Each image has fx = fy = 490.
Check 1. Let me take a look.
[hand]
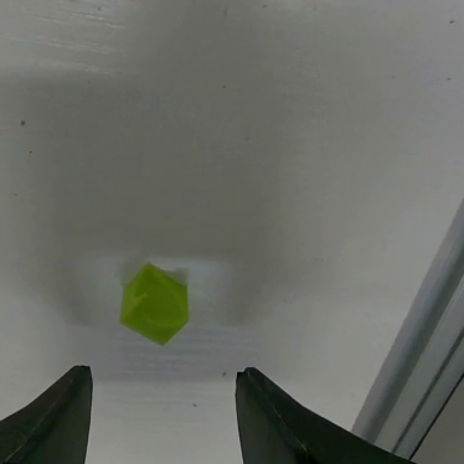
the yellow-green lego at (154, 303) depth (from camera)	140 millimetres
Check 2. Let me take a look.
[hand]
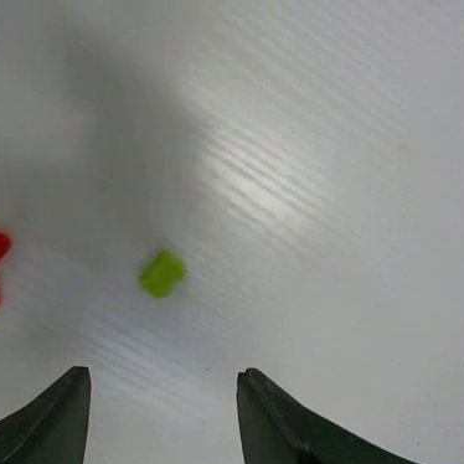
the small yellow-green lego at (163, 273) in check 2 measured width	17 millimetres
